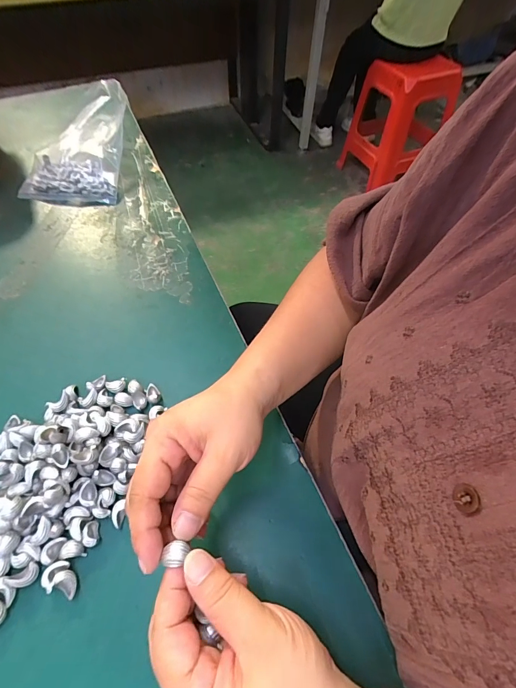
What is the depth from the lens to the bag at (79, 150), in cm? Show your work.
Edges: (101, 80), (100, 205)
True span parallel to the image plane ~ 18.3 cm
Span in the image = sqrt((101 - 100)**2 + (205 - 80)**2) = 125 px
Focal length ~ 340 px
Depth = focal length * true span / span in the image = 340 * 18.3 / 125 = 49.8 cm
